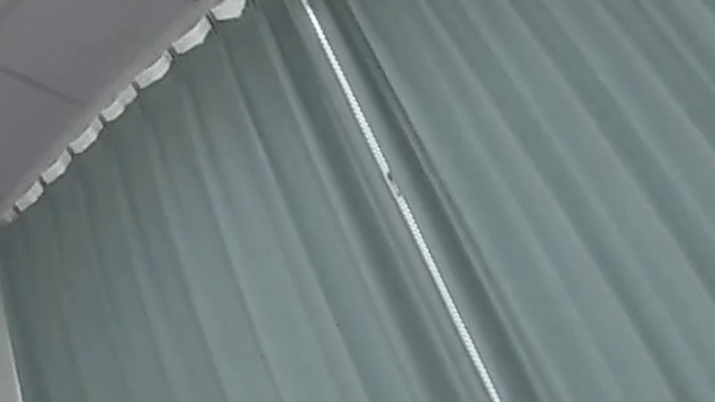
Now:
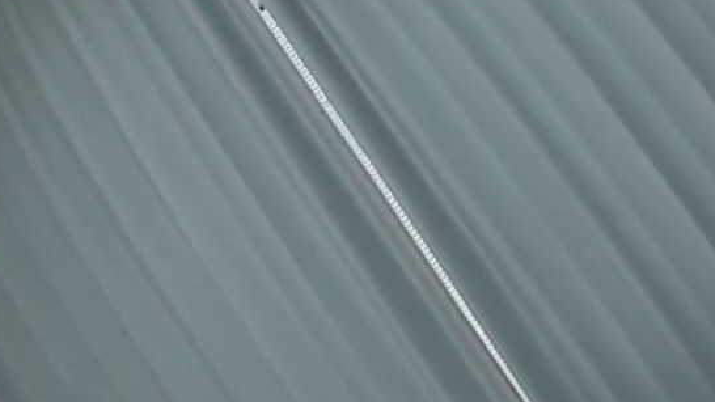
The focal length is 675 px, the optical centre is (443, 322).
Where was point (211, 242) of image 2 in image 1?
out of view
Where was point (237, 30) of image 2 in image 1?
[376, 223]
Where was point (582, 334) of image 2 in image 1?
out of view
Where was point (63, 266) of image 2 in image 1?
out of view
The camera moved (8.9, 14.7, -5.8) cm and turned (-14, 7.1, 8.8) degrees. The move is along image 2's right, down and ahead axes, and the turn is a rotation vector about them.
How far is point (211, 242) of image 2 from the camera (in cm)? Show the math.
In image 1: out of view, so can't triangulate
Depth by eye ≈ 177.7 cm
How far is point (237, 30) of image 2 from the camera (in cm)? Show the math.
In image 1: (376, 223)
Lens distortion: too large to triangulate
Depth by eye ≈ 165.9 cm
